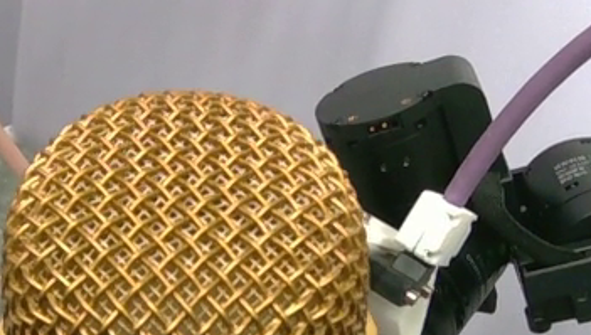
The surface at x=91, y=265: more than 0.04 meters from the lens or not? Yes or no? yes
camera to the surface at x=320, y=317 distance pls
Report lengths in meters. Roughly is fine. I'd estimate 0.08 meters.
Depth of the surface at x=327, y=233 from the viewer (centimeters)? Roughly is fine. About 8 centimeters from the camera.
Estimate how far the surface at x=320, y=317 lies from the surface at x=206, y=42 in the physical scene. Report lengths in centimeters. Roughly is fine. ~71 centimeters
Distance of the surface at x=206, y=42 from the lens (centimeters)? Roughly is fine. It's roughly 77 centimeters from the lens.
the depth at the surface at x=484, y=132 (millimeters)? Roughly 276 millimeters from the viewpoint.
